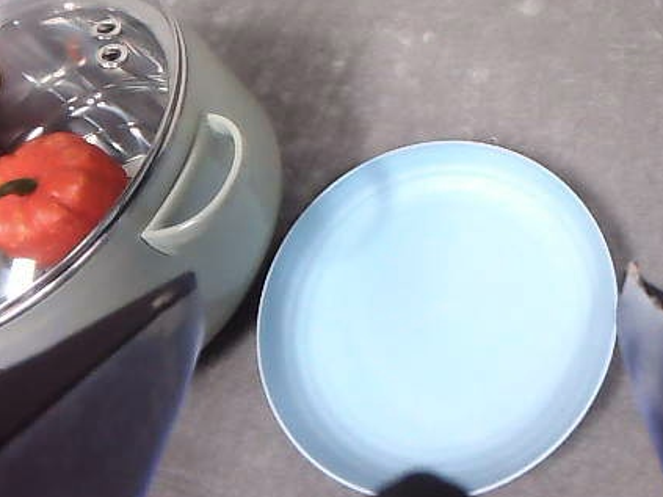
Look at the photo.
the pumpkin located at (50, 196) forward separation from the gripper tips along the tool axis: 24cm.
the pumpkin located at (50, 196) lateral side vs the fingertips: Left.
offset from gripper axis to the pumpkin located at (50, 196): Left: 20cm and down: 9cm.
